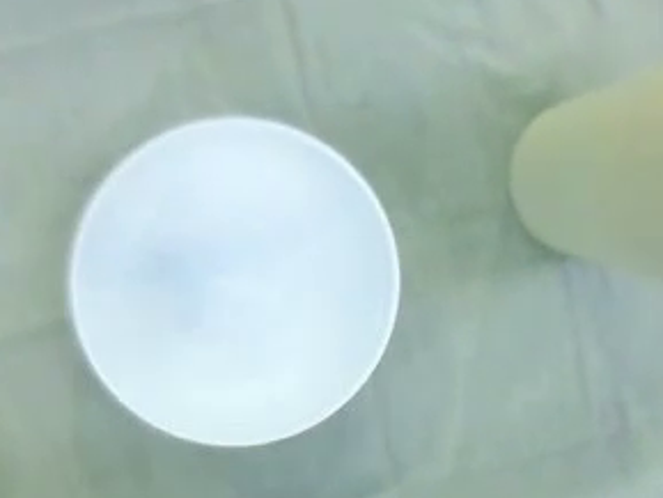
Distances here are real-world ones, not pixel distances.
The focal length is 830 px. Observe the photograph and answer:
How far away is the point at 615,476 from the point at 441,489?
87 millimetres

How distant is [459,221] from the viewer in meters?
0.354

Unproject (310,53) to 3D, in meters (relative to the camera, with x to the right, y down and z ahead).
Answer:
(-0.009, -0.081, 0.337)

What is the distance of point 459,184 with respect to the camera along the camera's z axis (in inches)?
13.92

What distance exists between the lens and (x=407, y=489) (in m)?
0.355

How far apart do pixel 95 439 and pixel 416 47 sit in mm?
209

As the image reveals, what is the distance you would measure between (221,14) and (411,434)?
0.640 ft

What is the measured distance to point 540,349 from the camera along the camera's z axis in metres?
0.364

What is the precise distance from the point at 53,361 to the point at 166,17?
14.1cm

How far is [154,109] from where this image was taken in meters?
0.318

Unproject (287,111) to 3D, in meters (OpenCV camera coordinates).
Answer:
(-0.018, -0.056, 0.335)

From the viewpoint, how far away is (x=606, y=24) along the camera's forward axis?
35.5cm

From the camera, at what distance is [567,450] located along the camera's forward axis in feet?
1.207

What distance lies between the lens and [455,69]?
13.87 inches

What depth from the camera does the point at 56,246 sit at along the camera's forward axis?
306 mm

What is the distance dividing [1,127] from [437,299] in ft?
0.633

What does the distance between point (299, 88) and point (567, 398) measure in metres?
0.183

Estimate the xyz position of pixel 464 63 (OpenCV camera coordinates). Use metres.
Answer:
(0.057, -0.082, 0.353)
